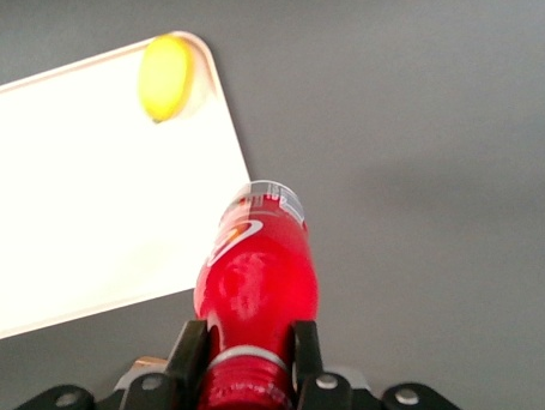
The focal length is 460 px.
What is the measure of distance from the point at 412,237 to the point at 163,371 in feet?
1.43

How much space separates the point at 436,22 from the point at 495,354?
1.264 ft

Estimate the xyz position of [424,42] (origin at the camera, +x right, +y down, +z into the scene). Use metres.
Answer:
(0.155, -0.165, 0.461)

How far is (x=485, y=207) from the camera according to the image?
1.655ft

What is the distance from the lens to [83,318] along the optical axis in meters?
0.53

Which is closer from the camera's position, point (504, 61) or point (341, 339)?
point (504, 61)

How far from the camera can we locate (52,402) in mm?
102

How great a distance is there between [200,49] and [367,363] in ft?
1.32

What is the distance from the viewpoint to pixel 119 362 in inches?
21.61

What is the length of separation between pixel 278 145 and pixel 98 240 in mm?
224

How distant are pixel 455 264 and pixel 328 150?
0.20 meters

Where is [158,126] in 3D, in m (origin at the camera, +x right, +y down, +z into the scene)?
(-0.119, -0.082, 0.480)

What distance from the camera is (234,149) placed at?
1.593ft

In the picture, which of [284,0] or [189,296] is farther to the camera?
[189,296]

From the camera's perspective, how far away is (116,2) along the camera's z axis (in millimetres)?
450

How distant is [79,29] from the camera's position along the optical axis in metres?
0.46

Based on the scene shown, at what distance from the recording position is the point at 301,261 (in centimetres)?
17.2

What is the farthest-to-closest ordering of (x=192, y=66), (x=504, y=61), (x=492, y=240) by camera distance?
1. (x=492, y=240)
2. (x=504, y=61)
3. (x=192, y=66)

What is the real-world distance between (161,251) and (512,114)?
40.4 cm

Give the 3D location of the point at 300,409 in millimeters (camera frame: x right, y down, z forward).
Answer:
(6, 43, 99)

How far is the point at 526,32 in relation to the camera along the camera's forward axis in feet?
1.51

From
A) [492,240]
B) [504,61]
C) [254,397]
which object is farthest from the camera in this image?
[492,240]

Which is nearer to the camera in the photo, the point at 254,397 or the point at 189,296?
the point at 254,397
